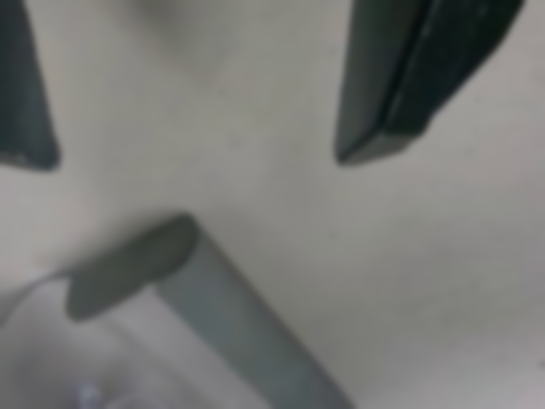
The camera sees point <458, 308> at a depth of 235 millimeters.
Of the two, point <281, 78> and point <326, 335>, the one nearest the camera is point <281, 78>.
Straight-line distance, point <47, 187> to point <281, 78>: 89 millimeters.
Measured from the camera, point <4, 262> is 210 millimeters away.
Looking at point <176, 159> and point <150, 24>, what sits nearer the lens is point <150, 24>.
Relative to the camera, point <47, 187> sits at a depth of 189 millimeters.
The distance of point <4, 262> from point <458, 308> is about 184 millimeters.
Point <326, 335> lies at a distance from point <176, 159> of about 109 millimeters.
